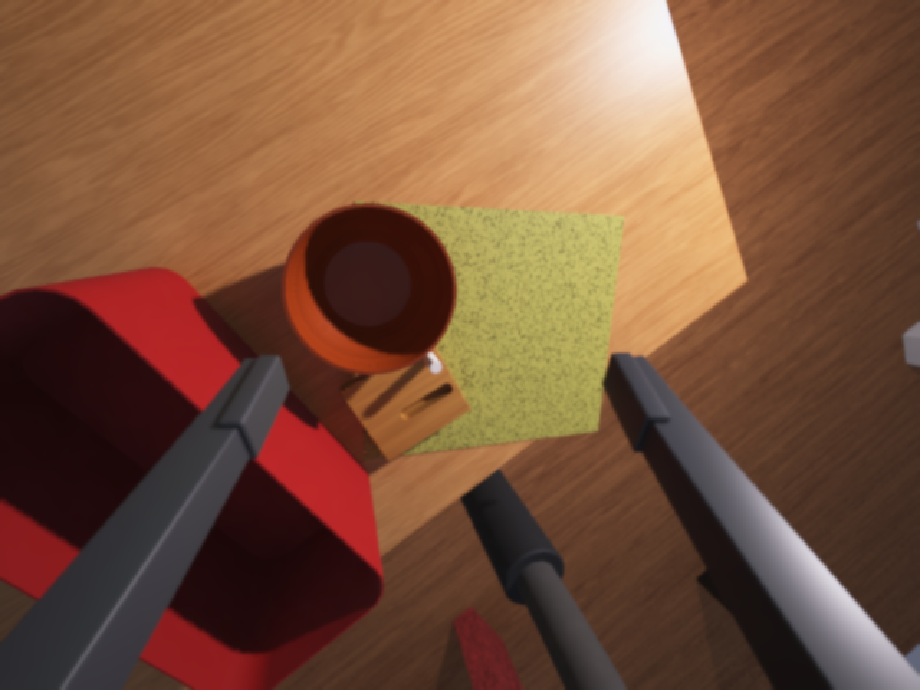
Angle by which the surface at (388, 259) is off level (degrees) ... 1 deg
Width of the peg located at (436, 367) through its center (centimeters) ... 1.1 cm
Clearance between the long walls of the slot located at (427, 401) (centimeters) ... 1.4 cm
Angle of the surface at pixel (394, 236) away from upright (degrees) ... 31 deg
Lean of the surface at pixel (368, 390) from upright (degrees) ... 90 deg
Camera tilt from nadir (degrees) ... 22 deg
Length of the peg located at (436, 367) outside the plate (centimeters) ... 3.5 cm
